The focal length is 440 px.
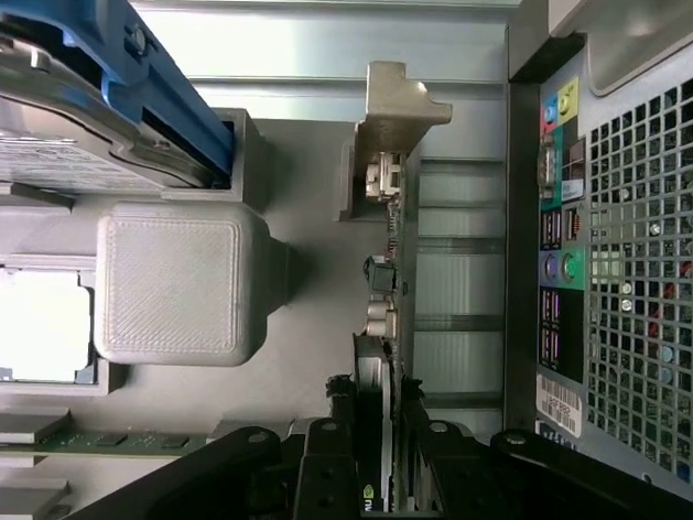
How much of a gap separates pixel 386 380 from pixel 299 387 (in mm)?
87

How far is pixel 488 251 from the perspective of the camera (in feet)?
0.723

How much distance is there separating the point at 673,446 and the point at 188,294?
0.137 m

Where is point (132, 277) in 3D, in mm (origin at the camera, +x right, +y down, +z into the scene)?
(-36, 3, 73)

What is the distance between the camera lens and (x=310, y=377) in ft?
0.697

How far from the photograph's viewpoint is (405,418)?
120 mm

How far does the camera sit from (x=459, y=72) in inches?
8.67

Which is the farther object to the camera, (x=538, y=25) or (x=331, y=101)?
(x=331, y=101)

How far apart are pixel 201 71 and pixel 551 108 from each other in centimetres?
17.1

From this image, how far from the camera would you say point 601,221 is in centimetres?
15.8

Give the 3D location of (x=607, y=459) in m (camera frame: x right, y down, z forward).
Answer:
(0.092, 0.070, 0.149)

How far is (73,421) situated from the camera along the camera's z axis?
0.684 ft

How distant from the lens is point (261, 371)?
21.2 cm

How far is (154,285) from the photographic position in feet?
0.240

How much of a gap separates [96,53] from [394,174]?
0.092m

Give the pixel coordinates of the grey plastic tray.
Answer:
[311,358]

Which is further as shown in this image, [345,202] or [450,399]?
[450,399]

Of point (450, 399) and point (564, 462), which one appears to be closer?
point (564, 462)
